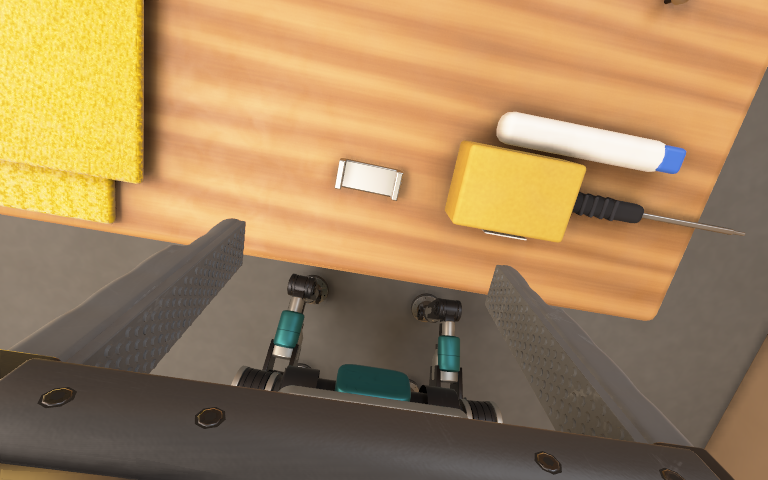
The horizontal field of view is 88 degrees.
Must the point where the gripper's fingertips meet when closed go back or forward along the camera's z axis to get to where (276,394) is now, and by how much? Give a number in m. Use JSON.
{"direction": "back", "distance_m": 0.134}

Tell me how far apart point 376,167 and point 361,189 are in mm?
32

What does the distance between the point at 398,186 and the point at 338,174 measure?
2.80 inches

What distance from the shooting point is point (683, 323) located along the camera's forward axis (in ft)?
4.561

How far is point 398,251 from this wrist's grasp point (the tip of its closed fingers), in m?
0.312

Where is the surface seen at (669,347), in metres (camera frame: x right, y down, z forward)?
(1.013, 0.381, 1.420)

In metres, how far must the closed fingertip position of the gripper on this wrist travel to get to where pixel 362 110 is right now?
0.303

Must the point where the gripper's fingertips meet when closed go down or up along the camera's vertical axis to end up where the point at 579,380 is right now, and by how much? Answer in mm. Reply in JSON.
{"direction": "down", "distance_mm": 31}

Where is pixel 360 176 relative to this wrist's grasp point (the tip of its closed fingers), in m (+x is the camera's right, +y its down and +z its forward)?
(-0.021, -0.089, 0.273)

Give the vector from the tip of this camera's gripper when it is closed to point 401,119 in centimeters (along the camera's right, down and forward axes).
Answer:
(2.8, -15.3, 25.9)

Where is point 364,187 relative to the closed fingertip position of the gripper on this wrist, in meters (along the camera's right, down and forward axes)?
(-0.016, -0.076, 0.277)

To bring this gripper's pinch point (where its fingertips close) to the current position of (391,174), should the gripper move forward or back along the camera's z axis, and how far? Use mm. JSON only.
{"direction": "forward", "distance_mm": 273}

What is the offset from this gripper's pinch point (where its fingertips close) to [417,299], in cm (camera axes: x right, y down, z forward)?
(11.7, 18.3, 110.8)

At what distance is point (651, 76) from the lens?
0.458m

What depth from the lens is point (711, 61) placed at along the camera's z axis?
455 millimetres

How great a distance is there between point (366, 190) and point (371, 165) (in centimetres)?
3.1

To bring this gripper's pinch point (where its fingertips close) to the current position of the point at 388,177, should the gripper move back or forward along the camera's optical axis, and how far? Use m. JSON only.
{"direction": "forward", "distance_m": 0.274}

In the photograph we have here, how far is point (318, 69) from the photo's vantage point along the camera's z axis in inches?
17.65

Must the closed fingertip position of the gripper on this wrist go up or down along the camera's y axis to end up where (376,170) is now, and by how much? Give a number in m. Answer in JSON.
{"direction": "up", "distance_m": 0.096}

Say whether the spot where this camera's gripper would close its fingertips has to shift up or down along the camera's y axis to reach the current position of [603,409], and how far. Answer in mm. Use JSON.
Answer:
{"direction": "down", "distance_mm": 34}
